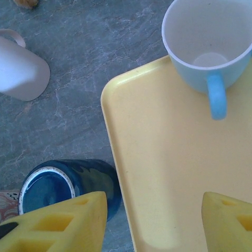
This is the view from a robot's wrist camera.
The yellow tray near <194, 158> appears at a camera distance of 255 mm.
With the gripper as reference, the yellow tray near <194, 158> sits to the right.
